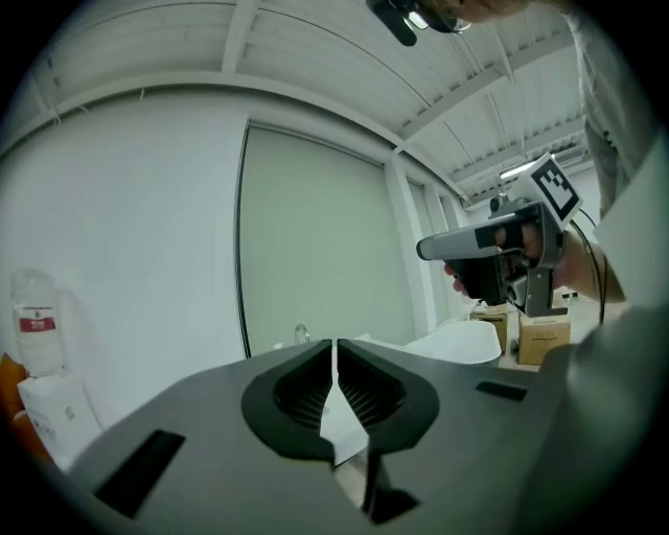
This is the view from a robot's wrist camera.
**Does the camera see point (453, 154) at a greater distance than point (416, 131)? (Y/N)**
Y

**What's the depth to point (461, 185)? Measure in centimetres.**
260.4 cm

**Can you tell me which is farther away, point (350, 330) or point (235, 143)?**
point (350, 330)

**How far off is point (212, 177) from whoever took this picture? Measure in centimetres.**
64.7 cm

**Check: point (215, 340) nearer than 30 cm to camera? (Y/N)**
N

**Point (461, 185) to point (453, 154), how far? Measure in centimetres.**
110.6 cm

